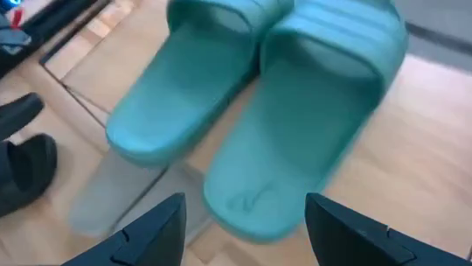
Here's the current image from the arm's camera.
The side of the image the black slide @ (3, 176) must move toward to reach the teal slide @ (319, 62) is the right.
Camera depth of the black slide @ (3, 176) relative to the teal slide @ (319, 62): farther.
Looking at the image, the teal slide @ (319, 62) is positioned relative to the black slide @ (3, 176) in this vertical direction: up.
